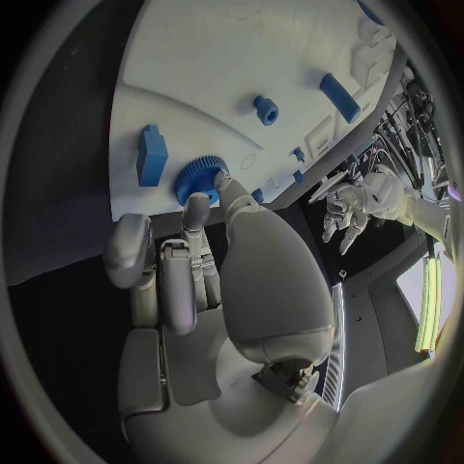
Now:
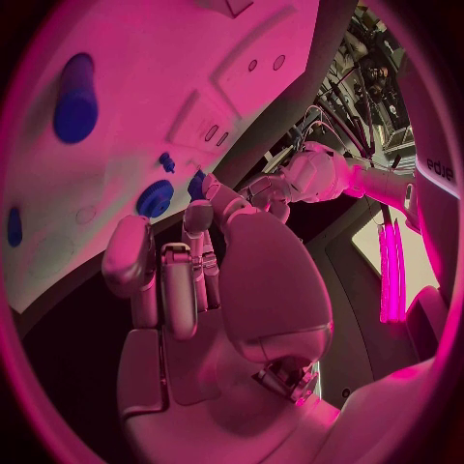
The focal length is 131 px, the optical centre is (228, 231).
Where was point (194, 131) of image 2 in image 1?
[317, 139]
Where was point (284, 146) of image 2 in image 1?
[339, 170]
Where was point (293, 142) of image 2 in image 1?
[348, 167]
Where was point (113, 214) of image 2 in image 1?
[252, 175]
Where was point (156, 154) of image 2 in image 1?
[295, 144]
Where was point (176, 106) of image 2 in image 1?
[318, 119]
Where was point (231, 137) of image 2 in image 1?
[324, 151]
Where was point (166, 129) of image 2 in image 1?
[308, 130]
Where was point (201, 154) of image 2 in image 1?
[307, 157]
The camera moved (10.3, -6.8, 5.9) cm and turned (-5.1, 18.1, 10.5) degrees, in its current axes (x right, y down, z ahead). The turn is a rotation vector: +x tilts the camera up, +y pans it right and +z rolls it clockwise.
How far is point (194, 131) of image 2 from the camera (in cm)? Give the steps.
In image 1: (317, 139)
Lens distortion: too large to triangulate
Estimated depth ≈ 12.7 cm
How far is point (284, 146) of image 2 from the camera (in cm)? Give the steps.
In image 1: (339, 170)
Lens distortion: too large to triangulate
Estimated depth ≈ 134.9 cm
